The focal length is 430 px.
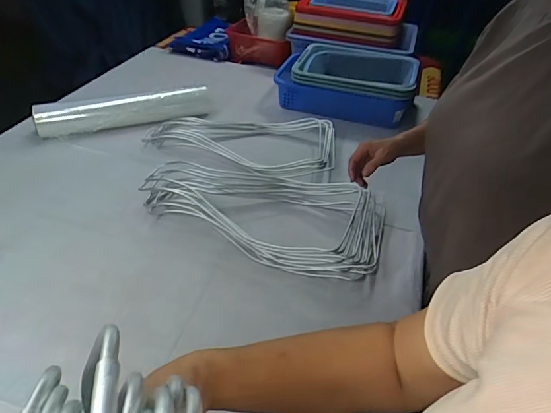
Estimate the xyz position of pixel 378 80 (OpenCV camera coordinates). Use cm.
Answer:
(36.0, -44.3, 150.1)

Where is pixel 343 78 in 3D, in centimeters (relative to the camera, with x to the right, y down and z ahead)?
(23.8, -44.9, 150.5)

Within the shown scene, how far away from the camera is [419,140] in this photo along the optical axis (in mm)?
917

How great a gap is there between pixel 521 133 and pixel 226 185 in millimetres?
645

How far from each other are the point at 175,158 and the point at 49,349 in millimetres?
562

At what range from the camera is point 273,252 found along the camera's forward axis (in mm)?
902

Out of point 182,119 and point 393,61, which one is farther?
point 393,61

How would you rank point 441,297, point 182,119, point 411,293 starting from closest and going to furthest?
1. point 441,297
2. point 411,293
3. point 182,119

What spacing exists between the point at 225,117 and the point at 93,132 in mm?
448

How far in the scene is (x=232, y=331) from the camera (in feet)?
2.650

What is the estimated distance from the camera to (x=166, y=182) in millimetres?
1019

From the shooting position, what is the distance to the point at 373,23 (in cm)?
181.1

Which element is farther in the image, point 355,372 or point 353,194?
point 353,194

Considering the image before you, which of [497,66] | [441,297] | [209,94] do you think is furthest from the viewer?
[209,94]

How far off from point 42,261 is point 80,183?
26.5 centimetres

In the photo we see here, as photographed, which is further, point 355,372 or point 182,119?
point 182,119

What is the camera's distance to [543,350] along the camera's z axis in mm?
213

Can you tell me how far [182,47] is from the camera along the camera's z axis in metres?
1.879

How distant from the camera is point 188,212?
0.977 meters

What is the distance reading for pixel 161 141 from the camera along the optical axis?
123.8 centimetres

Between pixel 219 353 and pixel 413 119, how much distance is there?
153.0 cm

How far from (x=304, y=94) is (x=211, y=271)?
82.2 centimetres

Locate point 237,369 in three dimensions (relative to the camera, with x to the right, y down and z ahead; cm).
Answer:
(-2.8, 12.0, 31.4)
